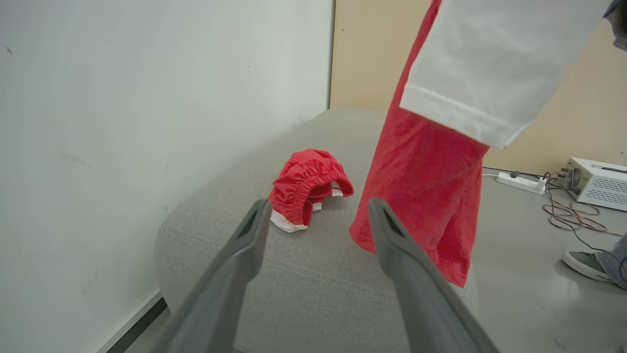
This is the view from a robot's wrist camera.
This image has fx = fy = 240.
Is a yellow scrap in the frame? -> No
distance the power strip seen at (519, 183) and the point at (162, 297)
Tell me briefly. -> It's about 168.1 centimetres.
